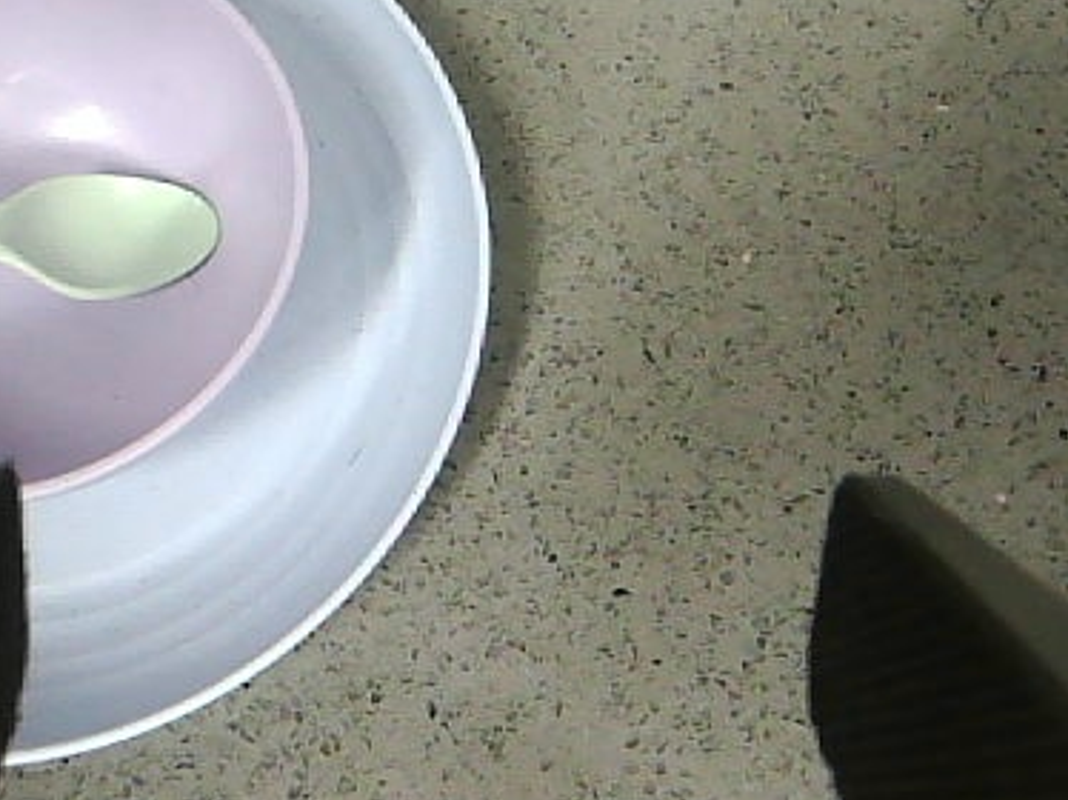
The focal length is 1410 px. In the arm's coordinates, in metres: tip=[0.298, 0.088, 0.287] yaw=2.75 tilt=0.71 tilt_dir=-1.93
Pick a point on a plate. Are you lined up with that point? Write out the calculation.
Plate: at (189, 564)
Spot straight below the gripper: (437, 662)
Offset right in the picture: about -0.056 m
Offset up in the picture: about 0.020 m
Picture right, in the arm's axes = (cos(yaw), sin(yaw)) = (cos(2.75), sin(2.75)) = (-0.924, 0.382)
Picture up, in the arm's axes = (-sin(yaw), cos(yaw)) = (-0.382, -0.924)
Move = offset right * picture right + offset up * picture up = -0.056 * (-0.924, 0.382) + 0.020 * (-0.382, -0.924) = (0.044, -0.040) m
Goal = tip + move = (0.298, 0.088) + (0.044, -0.040) = (0.342, 0.048) m
Distance to move = sqrt(0.044^2 + (-0.040)^2) = 0.059 m
Lined up (within 0.02 m)? 0.059 >= 0.02, so no
